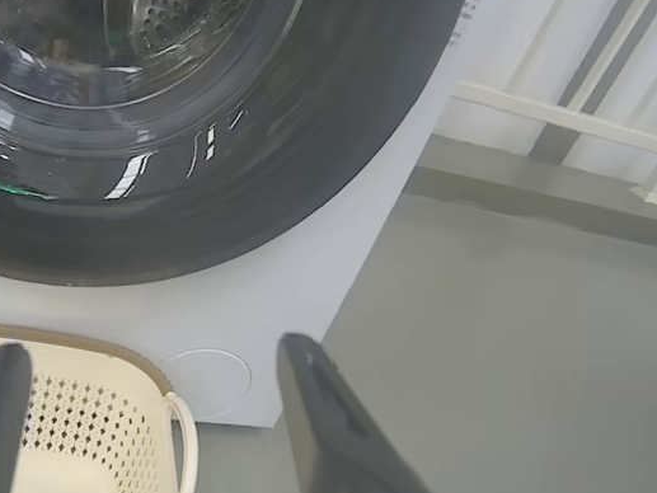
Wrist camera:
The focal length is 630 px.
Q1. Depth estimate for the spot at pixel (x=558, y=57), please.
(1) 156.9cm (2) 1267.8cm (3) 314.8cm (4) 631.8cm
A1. 1

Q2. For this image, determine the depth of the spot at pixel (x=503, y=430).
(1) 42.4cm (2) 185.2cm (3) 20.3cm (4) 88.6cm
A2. 4

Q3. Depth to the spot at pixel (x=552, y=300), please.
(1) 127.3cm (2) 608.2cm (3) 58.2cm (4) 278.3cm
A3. 1

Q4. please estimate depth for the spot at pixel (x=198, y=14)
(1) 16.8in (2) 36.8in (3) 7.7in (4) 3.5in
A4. 1

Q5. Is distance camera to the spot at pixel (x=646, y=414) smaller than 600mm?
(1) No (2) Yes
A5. 1

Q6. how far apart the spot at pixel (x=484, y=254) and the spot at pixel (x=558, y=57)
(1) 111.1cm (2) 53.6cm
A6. 2

